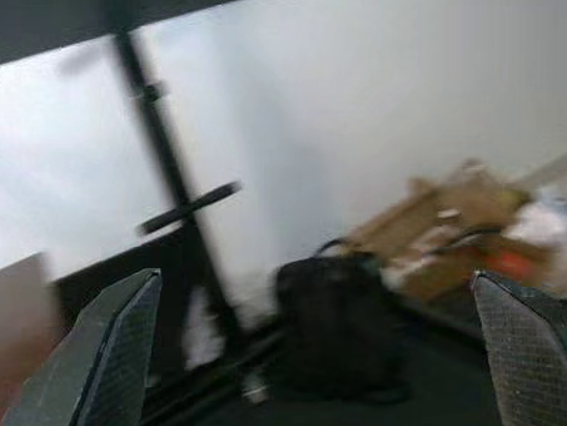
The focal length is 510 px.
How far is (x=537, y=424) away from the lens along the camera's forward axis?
0.087 meters

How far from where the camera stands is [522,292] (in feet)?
0.324

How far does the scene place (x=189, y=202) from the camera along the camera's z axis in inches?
40.96

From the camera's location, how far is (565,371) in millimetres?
80

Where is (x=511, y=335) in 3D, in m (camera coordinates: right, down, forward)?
(0.043, 0.023, 0.098)

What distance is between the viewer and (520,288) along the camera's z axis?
0.329 feet

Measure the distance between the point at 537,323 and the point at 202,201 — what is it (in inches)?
38.49

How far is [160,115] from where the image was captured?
993mm

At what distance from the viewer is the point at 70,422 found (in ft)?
0.219

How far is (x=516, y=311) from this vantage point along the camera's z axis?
0.096 m

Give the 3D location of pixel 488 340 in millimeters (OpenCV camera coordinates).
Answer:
(43, 27, 109)

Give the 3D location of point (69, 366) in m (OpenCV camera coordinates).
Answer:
(-0.033, 0.023, 0.076)

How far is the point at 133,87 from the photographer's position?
97.5cm
